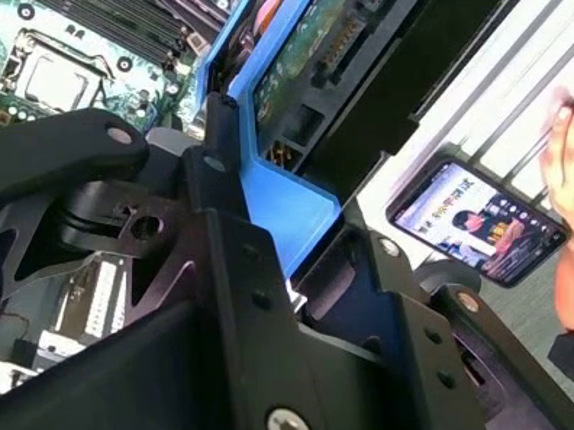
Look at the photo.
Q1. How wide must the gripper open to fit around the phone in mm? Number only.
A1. 79

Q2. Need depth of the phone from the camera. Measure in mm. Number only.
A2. 495

